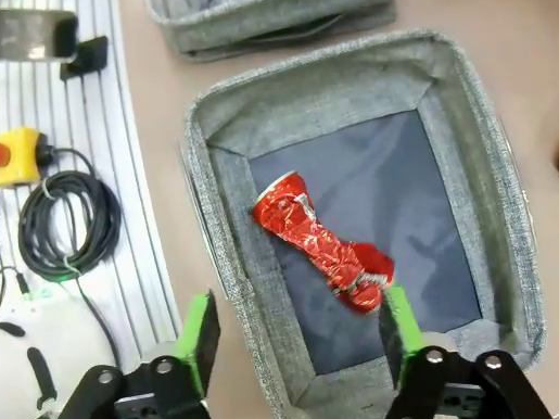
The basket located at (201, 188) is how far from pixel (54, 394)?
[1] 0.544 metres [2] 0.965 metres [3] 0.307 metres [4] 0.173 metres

[3]

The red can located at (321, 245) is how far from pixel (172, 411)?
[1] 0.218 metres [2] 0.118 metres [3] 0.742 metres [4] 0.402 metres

[1]

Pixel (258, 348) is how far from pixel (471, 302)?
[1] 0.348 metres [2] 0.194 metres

[2]

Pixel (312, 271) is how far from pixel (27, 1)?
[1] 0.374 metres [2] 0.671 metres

[2]

